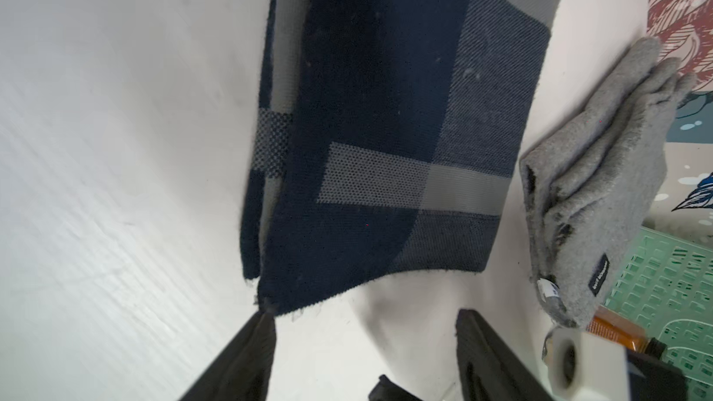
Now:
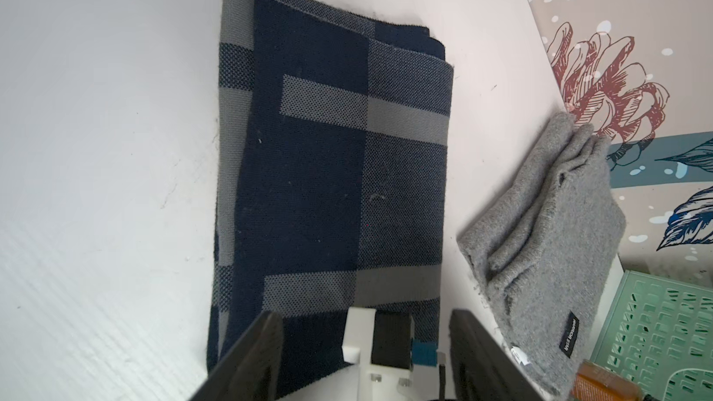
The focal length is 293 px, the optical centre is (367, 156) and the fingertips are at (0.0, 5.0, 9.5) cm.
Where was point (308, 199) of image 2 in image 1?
[398, 46]
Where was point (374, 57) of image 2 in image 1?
out of view
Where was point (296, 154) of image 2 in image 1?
out of view
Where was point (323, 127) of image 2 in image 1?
out of view
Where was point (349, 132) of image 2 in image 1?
out of view
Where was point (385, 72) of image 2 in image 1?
out of view
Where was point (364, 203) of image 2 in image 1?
[455, 78]
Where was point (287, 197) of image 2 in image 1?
[372, 35]
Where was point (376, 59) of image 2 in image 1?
out of view
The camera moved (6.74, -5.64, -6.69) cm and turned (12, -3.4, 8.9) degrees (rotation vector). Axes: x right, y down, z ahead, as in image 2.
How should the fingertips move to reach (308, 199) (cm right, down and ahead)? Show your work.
In image 1: (398, 46)
Lens distortion: small
Without the rotation = (398, 46) rotated by (-12, 3.4, -8.9) degrees = (402, 107)
Disparity in x = 402 - 308 = 94 px
Pixels from centre = 402 - 367 = 35 px
Depth = (focal length * move right - pixels from centre * move ahead) / disparity = (293 * 6.74 - 35 * (-6.69)) / 94 = (1974.82 - (-234.15)) / 94 = 2208.97 / 94 = 23.5 cm
Right of the camera: about -4.7 cm
Down from the camera: about 3.2 cm
Offset = (right, down, depth) - fingertips = (-4.7, 3.2, 23.5) - (0.0, 5.0, 9.5) = (-4.7, -1.8, 14.0) cm
Between the fingers? no
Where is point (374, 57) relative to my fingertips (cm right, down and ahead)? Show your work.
In image 1: out of view, so can't triangulate
Depth by eye: about 28.1 cm
Right of the camera: about 0.7 cm
Down from the camera: about -8.9 cm
Offset = (right, down, depth) - fingertips = (0.7, -8.9, 28.1) - (0.0, 5.0, 9.5) = (0.7, -13.9, 18.6) cm
Between the fingers? no
